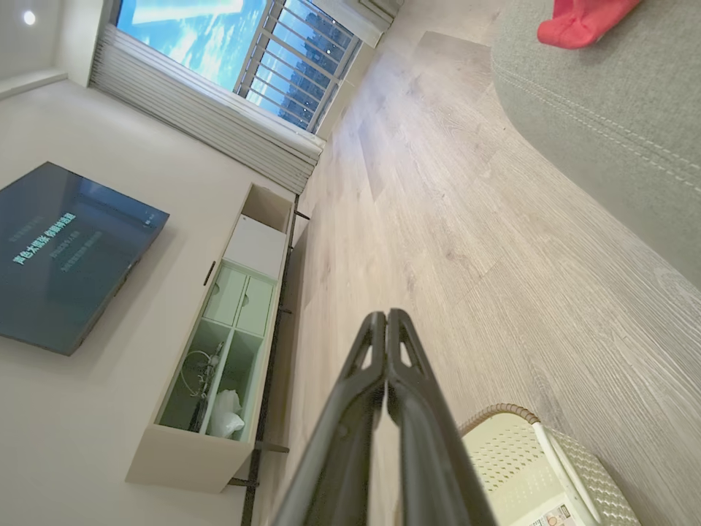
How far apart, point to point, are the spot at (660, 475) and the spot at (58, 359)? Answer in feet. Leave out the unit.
6.4

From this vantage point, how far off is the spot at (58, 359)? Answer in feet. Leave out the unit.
5.2

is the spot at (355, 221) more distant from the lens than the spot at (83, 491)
Yep

